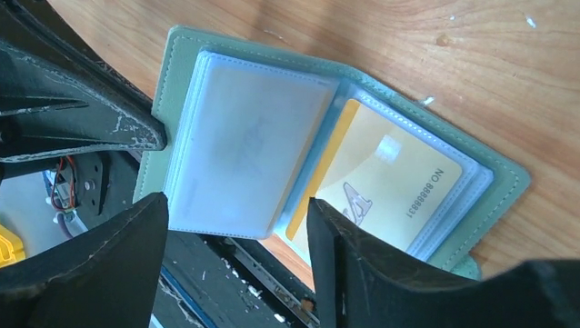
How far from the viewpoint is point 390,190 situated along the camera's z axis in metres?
0.168

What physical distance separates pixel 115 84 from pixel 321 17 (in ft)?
0.320

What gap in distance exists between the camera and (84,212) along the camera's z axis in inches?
15.36

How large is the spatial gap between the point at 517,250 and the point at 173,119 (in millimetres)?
143

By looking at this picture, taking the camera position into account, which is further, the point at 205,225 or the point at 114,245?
the point at 205,225

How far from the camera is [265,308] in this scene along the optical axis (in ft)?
0.825

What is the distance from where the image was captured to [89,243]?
91 millimetres

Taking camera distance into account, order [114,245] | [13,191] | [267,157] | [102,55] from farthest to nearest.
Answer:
[13,191] → [102,55] → [267,157] → [114,245]

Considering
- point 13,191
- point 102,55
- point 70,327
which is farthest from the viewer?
point 13,191

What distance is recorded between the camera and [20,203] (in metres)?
0.540

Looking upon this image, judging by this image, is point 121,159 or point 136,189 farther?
point 121,159

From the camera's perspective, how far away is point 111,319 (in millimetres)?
88

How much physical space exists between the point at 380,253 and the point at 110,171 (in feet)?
1.018

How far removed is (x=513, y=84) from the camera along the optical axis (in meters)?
0.143

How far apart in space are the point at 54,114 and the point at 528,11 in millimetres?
183

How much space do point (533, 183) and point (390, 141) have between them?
51 mm

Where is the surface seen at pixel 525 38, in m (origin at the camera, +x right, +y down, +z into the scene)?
(0.079, -0.042, 0.137)

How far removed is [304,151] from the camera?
183mm

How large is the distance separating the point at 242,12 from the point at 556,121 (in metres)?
0.151

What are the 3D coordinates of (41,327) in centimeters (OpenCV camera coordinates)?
(-3.9, 2.6, 5.8)

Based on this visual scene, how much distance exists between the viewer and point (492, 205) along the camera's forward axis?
0.497ft

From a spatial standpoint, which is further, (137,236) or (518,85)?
(518,85)

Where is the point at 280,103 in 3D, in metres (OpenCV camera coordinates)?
(-0.004, -0.026, 0.165)
